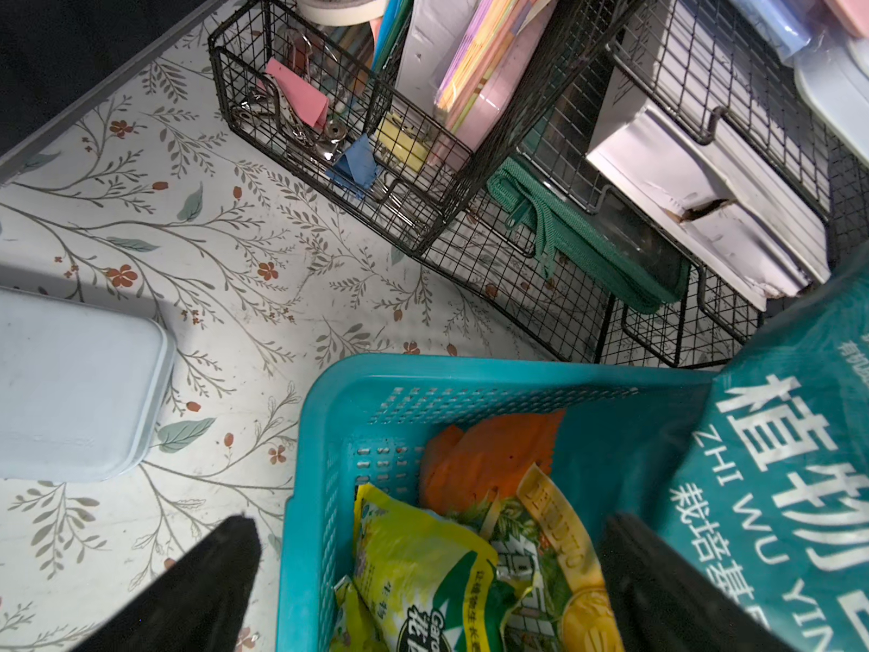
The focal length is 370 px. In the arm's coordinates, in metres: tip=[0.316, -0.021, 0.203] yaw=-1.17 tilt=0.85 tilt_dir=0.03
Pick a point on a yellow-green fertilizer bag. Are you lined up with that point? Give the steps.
Yellow-green fertilizer bag: at (433, 591)
Spot straight below the gripper: (323, 480)
Gap right in the image ≈ 0.041 m
Gap up in the image ≈ -0.042 m
Image right, in the arm's axes = (cos(yaw), sin(yaw)) = (cos(-1.17), sin(-1.17)) = (0.390, -0.921)
Image up, in the arm's axes = (-sin(yaw), cos(yaw)) = (0.921, 0.390)
Move = gap right × image right + gap up × image up = 0.041 × (0.390, -0.921) + (-0.042) × (0.921, 0.390) = (-0.023, -0.054) m
Goal = tip + move = (0.316, -0.021) + (-0.023, -0.054) = (0.293, -0.075) m
Length of the move = √((-0.023)² + (-0.054)²) = 0.059 m
Lined up (within 0.02 m)? 0.059 ≥ 0.02, so no
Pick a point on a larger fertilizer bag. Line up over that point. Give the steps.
Larger fertilizer bag: at (799, 508)
Spot straight below the gripper: (323, 480)
Gap right in the image ≈ 0.141 m
Gap up in the image ≈ 0.000 m
Image right, in the arm's axes = (cos(yaw), sin(yaw)) = (cos(-1.17), sin(-1.17)) = (0.390, -0.921)
Image up, in the arm's axes = (-sin(yaw), cos(yaw)) = (0.921, 0.390)
Move = gap right × image right + gap up × image up = 0.141 × (0.390, -0.921) + 0.000 × (0.921, 0.390) = (0.055, -0.130) m
Goal = tip + move = (0.316, -0.021) + (0.055, -0.130) = (0.371, -0.151) m
Length of the move = √(0.055² + (-0.130)²) = 0.141 m
Lined up to begin with (within 0.02 m)? 0.141 ≥ 0.02, so no
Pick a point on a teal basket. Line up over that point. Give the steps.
Teal basket: at (383, 401)
Spot straight below the gripper: (323, 480)
Gap right in the image ≈ 0.023 m
Gap up in the image ≈ 0.046 m
Image right, in the arm's axes = (cos(yaw), sin(yaw)) = (cos(-1.17), sin(-1.17)) = (0.390, -0.921)
Image up, in the arm's axes = (-sin(yaw), cos(yaw)) = (0.921, 0.390)
Move = gap right × image right + gap up × image up = 0.023 × (0.390, -0.921) + 0.046 × (0.921, 0.390) = (0.051, -0.003) m
Goal = tip + move = (0.316, -0.021) + (0.051, -0.003) = (0.367, -0.024) m
Length of the move = √(0.051² + (-0.003)²) = 0.051 m
Lined up to begin with (within 0.02 m)? 0.051 ≥ 0.02, so no
